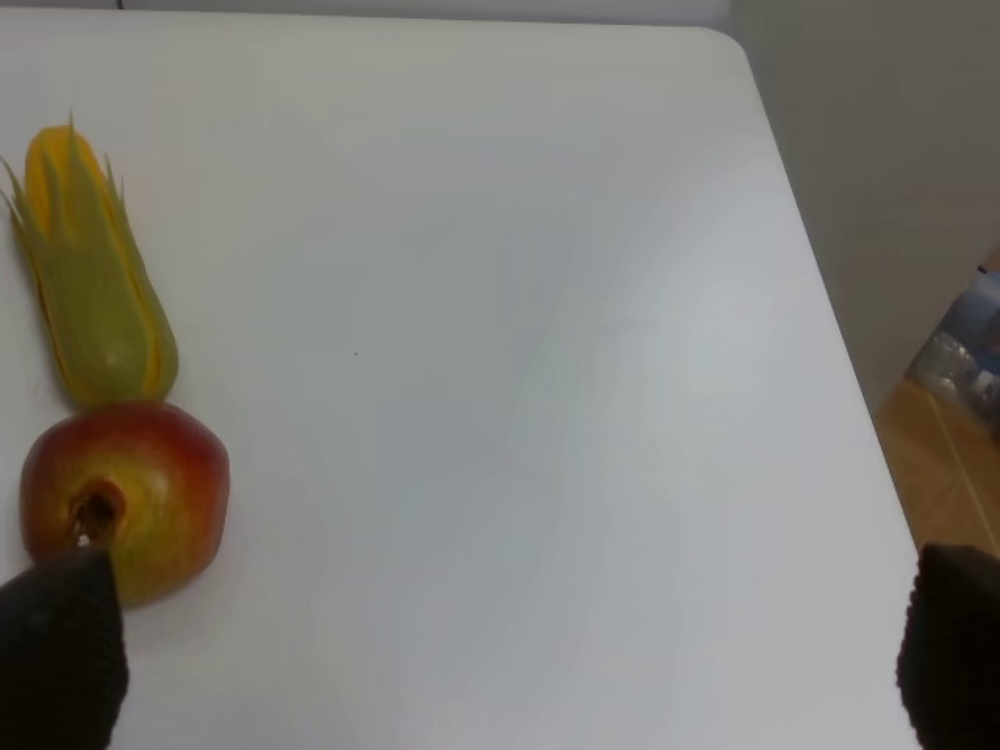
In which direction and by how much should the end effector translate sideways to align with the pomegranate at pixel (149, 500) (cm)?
Should be 12.6 centimeters to the left.
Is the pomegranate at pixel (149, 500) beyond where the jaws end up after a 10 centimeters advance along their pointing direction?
yes
